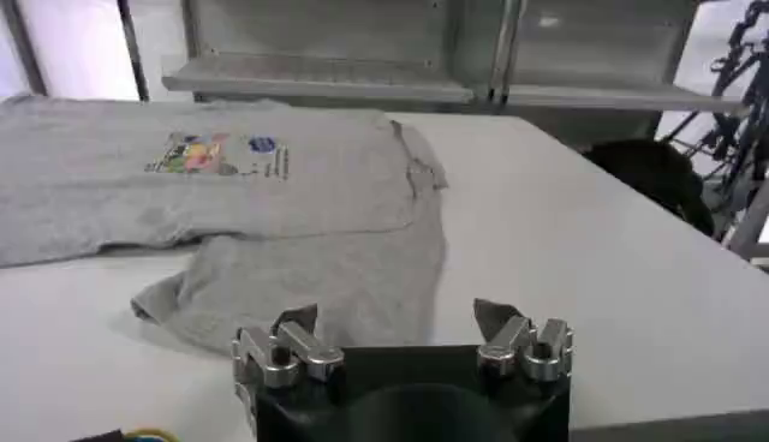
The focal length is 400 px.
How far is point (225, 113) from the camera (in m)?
0.61
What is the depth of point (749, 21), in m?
1.57
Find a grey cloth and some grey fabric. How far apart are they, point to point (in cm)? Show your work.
Grey cloth: at (310, 181), depth: about 42.5 cm
Grey fabric: at (367, 275), depth: about 29.0 cm
Offset in the image plane: about 10.8 cm
Depth offset = 42.5 - 29.0 = 13.5 cm
Distance = sqrt(offset in the image plane^2 + depth offset^2) = sqrt(10.8^2 + 13.5^2) = 17.3 cm
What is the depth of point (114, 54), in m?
1.57
